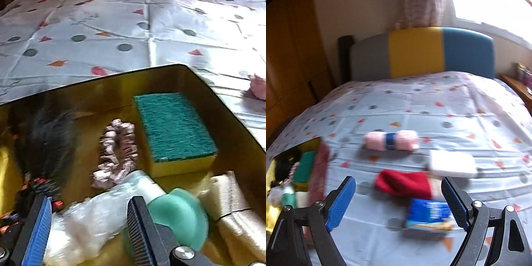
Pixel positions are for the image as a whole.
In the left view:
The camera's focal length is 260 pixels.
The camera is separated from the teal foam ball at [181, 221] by 20 cm.
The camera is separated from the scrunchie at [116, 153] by 27 cm.
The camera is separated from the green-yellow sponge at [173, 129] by 27 cm.
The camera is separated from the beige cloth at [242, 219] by 21 cm.
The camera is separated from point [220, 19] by 60 cm.
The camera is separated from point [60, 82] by 38 cm.
